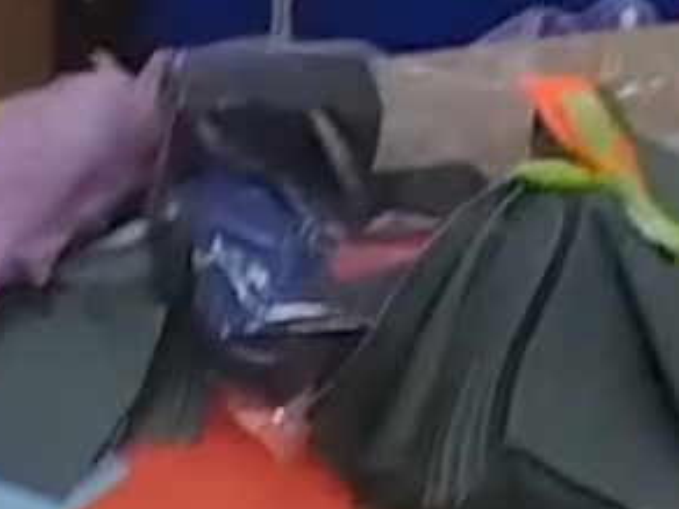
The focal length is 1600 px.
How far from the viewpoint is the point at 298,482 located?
728 millimetres

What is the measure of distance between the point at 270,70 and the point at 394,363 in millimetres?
186

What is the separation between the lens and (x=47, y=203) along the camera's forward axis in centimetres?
82.0

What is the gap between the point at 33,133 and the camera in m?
0.827

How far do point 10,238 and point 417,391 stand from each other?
0.728 ft

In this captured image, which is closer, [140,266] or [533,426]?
[533,426]

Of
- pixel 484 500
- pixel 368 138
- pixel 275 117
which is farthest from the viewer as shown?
pixel 368 138

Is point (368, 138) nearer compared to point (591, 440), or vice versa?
point (591, 440)

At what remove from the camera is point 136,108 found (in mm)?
834

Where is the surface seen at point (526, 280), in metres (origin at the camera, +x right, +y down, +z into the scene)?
(0.087, 0.012, 0.749)

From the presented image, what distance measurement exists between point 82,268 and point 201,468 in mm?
152

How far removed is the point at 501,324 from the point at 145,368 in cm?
16.9

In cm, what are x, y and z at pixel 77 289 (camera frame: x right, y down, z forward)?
(-13.1, 1.7, 79.9)

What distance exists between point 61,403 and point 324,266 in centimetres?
14.4

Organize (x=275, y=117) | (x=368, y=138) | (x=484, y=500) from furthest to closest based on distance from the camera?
(x=368, y=138), (x=275, y=117), (x=484, y=500)

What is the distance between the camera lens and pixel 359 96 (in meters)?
0.857

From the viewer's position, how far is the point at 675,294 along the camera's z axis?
77.2 cm

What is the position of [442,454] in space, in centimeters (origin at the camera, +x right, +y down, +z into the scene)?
(4.7, 9.0, 72.1)

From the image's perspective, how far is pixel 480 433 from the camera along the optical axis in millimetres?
721

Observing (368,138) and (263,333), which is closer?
(263,333)

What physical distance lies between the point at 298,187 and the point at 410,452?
0.157 metres

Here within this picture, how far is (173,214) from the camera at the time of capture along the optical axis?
787mm

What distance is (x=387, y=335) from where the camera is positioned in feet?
2.434
